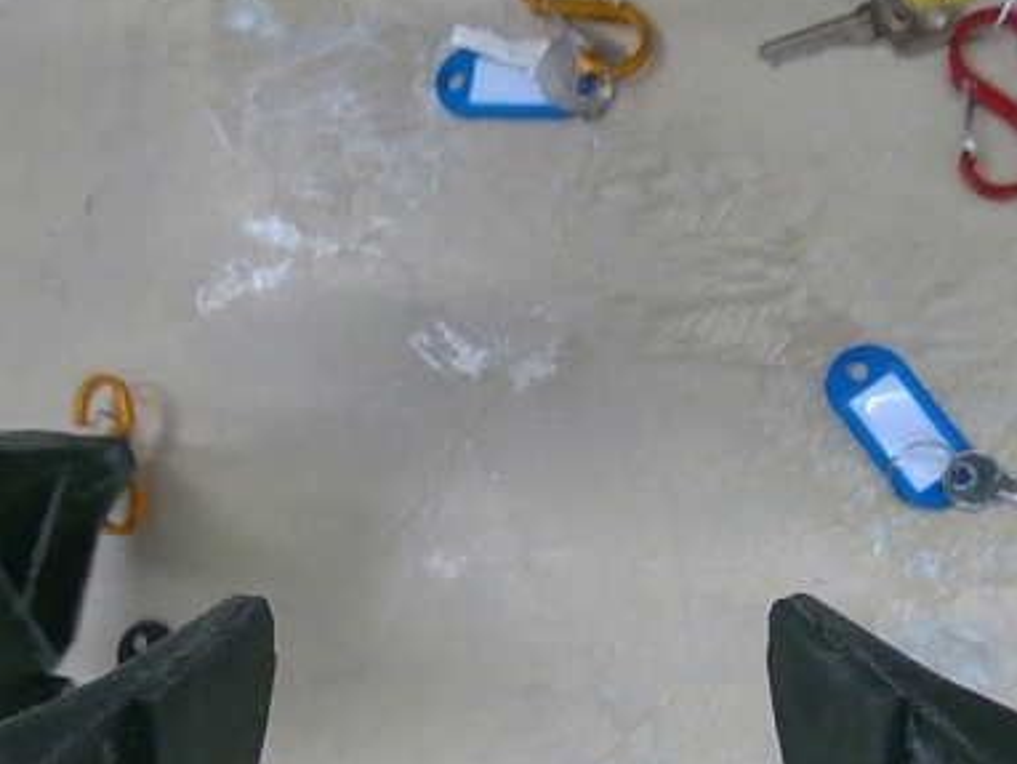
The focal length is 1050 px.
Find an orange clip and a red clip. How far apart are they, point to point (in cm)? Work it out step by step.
Orange clip: at (605, 6), depth ≈ 29.8 cm
Red clip: at (978, 91), depth ≈ 27.4 cm
Difference in the image plane ≈ 10.2 cm
Depth difference = 29.8 - 27.4 = 2.4 cm
Distance = sqrt(difference in the image plane^2 + depth difference^2) = sqrt(10.2^2 + 2.4^2) = 10.5 cm
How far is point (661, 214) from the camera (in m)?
0.30
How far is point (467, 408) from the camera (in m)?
0.31
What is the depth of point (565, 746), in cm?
29.3
